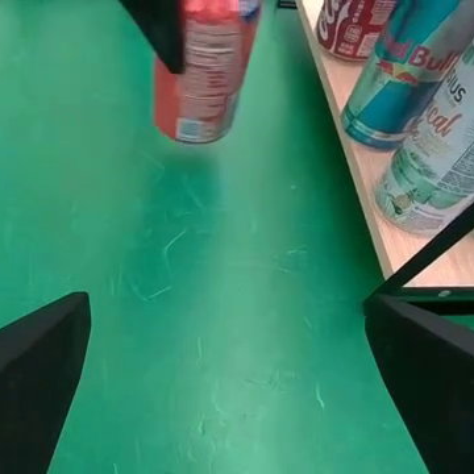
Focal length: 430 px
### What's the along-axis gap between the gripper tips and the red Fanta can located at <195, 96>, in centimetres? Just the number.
20.6

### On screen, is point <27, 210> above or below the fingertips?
Above.

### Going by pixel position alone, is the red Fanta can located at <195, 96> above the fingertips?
Yes.

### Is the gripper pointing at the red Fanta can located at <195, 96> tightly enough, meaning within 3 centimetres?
No.

